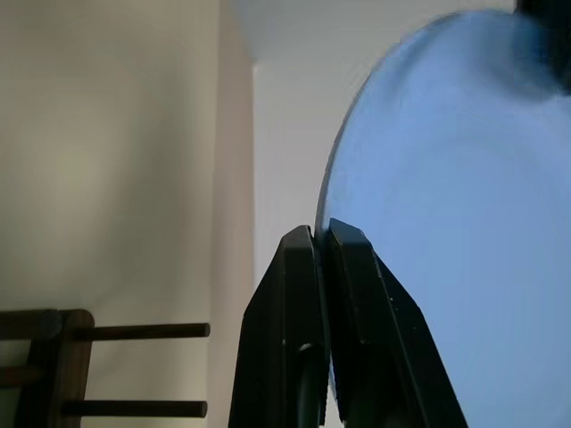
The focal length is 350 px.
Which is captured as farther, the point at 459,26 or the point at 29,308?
the point at 29,308

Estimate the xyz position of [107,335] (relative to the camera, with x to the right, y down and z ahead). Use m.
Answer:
(-0.102, 0.072, 0.206)

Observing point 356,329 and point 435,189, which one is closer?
point 356,329

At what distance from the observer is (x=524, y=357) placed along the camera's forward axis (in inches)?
5.62

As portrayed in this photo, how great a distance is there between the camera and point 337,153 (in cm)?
9.2

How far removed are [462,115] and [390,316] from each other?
10.9cm

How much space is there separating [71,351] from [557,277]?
25.5 centimetres

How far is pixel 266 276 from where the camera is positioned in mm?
74

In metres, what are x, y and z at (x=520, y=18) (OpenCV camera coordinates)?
(0.094, -0.077, 0.138)

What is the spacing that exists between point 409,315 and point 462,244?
0.09 metres

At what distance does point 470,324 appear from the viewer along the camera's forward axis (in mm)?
134

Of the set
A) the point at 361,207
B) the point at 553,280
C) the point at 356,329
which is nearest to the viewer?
the point at 356,329

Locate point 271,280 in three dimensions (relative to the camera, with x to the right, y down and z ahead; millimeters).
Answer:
(-2, 14, 72)

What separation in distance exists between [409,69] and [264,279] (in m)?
0.09

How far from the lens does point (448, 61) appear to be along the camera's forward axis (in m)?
0.13

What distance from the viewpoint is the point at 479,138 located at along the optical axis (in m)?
0.14

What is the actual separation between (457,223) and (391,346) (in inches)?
3.65

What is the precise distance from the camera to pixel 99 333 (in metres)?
0.21

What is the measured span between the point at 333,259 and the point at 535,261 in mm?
127

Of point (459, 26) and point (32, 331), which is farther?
point (32, 331)

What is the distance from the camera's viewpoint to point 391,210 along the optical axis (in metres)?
0.12

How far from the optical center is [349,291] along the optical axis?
2.68 inches

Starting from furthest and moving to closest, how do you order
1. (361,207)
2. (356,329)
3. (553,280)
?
1. (553,280)
2. (361,207)
3. (356,329)
